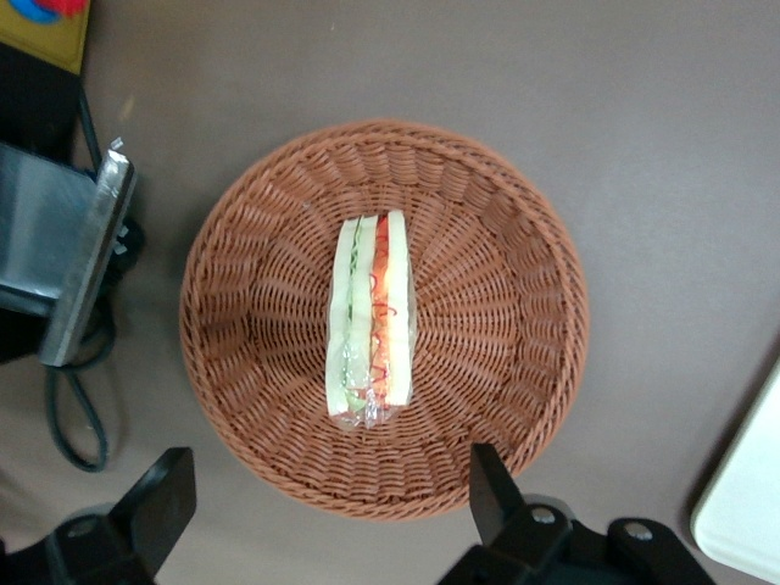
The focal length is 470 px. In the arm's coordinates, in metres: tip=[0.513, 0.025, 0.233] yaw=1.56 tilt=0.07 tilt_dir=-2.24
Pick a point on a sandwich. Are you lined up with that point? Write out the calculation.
Sandwich: pixel (372, 327)
Going straight down, the gripper lands at: (383, 365)
Gap right in the picture: about -0.008 m
Gap up in the picture: about 0.019 m
Picture right, in the arm's axes = (cos(yaw), sin(yaw)) = (cos(1.56), sin(1.56)) = (0.011, 1.000)
Picture up, in the arm's axes = (-sin(yaw), cos(yaw)) = (-1.000, 0.011)
Move = gap right * picture right + gap up * picture up = -0.008 * (0.011, 1.000) + 0.019 * (-1.000, 0.011) = (-0.019, -0.008) m
New position = tip + move = (0.513, 0.025) + (-0.019, -0.008) = (0.494, 0.017) m
Length of the move = sqrt((-0.019)^2 + (-0.008)^2) = 0.021 m
Lined up (within 0.02 m)? 0.021 >= 0.02, so no
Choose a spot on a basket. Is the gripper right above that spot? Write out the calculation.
Basket: pixel (245, 329)
Going straight down, the gripper lands at: (383, 365)
Gap right in the picture: about -0.121 m
Gap up in the picture: about 0.001 m
Picture right, in the arm's axes = (cos(yaw), sin(yaw)) = (cos(1.56), sin(1.56)) = (0.011, 1.000)
Picture up, in the arm's axes = (-sin(yaw), cos(yaw)) = (-1.000, 0.011)
Move = gap right * picture right + gap up * picture up = -0.121 * (0.011, 1.000) + 0.001 * (-1.000, 0.011) = (-0.002, -0.121) m
New position = tip + move = (0.513, 0.025) + (-0.002, -0.121) = (0.511, -0.096) m
Length of the move = sqrt((-0.002)^2 + (-0.121)^2) = 0.121 m
Lined up (within 0.02 m)? 0.121 >= 0.02, so no
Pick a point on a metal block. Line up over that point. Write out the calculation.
Metal block: pixel (74, 262)
Going straight down, the gripper lands at: (383, 365)
Gap right in the picture: about -0.210 m
Gap up in the picture: about 0.059 m
Picture right, in the arm's axes = (cos(yaw), sin(yaw)) = (cos(1.56), sin(1.56)) = (0.011, 1.000)
Picture up, in the arm's axes = (-sin(yaw), cos(yaw)) = (-1.000, 0.011)
Move = gap right * picture right + gap up * picture up = -0.210 * (0.011, 1.000) + 0.059 * (-1.000, 0.011) = (-0.061, -0.209) m
New position = tip + move = (0.513, 0.025) + (-0.061, -0.209) = (0.452, -0.184) m
Length of the move = sqrt((-0.061)^2 + (-0.209)^2) = 0.218 m
Lined up before moving (within 0.02 m)? 0.218 >= 0.02, so no
